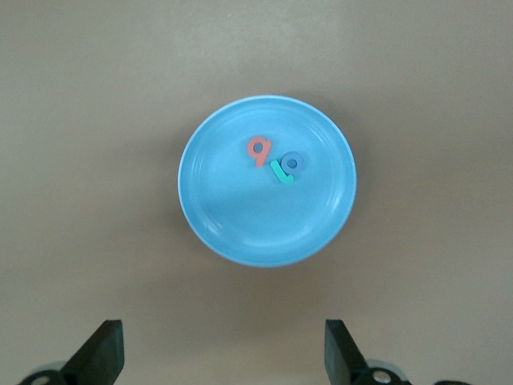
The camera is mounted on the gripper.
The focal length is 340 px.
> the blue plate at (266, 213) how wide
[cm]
19.8 cm
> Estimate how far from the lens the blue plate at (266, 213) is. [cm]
40.6 cm
